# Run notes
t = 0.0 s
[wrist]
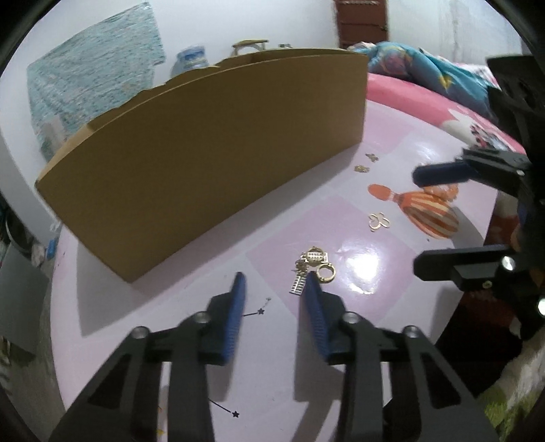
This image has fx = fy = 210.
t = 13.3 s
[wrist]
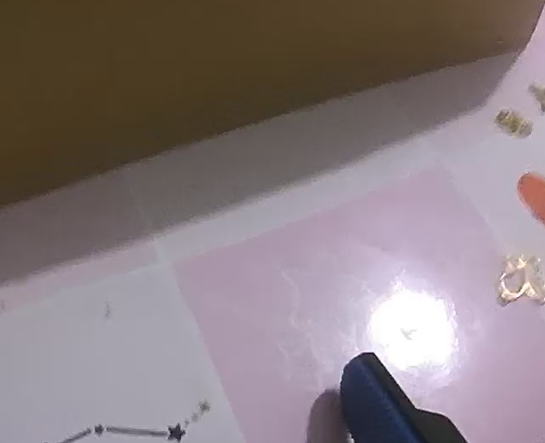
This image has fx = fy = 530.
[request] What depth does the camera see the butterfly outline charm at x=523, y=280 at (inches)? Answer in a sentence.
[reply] The camera is 5.9 in from the butterfly outline charm at x=523, y=280.
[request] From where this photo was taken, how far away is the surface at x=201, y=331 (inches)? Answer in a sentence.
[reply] The camera is 5.1 in from the surface at x=201, y=331.
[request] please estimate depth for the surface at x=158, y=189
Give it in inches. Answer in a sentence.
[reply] The camera is 6.0 in from the surface at x=158, y=189.
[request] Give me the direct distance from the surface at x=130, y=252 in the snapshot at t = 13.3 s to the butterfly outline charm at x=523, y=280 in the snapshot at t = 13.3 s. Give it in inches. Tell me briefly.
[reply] About 4.7 in.
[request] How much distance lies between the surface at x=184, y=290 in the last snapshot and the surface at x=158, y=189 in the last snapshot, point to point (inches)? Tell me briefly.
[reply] Approximately 1.4 in.
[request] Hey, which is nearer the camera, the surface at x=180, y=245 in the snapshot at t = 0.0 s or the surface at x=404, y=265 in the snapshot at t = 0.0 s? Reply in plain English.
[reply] The surface at x=404, y=265 in the snapshot at t = 0.0 s, by the look of it.
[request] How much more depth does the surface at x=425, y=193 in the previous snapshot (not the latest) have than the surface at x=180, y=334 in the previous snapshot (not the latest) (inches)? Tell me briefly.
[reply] 4.0 in, approximately.
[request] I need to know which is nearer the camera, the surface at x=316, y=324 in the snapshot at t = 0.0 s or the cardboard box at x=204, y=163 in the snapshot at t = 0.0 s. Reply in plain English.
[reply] The surface at x=316, y=324 in the snapshot at t = 0.0 s, by the look of it.
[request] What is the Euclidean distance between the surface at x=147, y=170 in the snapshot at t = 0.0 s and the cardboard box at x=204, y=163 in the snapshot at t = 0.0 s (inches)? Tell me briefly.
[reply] Looks like 1.5 in.
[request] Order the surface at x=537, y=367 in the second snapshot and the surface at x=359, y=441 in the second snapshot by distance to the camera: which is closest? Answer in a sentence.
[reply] The surface at x=359, y=441 in the second snapshot sits closer.
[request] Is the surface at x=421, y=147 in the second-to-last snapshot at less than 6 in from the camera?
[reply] No.
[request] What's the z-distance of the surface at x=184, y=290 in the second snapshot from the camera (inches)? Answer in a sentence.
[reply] It's about 5.3 in away.
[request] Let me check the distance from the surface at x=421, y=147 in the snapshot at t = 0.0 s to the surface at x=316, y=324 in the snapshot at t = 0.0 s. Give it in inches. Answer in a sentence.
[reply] The distance is about 10.4 in.
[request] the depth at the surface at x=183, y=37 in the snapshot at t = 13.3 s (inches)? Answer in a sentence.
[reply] I'd say 5.0 in.
